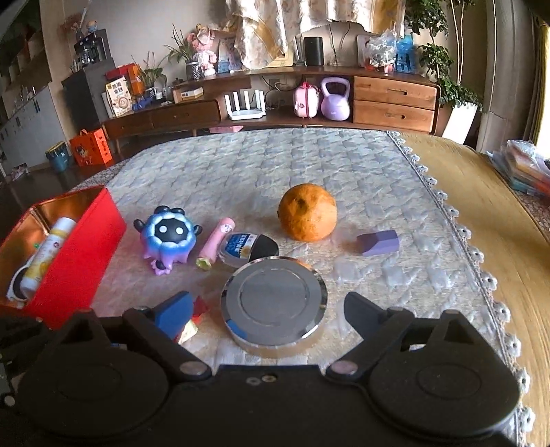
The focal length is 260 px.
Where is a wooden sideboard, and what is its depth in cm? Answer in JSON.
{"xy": [392, 99], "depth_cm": 117.1}
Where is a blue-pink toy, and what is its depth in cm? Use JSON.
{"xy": [168, 237], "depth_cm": 20.7}
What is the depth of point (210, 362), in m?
0.162
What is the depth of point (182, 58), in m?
1.501
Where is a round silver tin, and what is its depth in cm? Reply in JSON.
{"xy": [273, 302], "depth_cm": 16.8}
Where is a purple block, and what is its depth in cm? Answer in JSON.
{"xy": [377, 242], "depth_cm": 20.9}
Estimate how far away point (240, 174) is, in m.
0.349
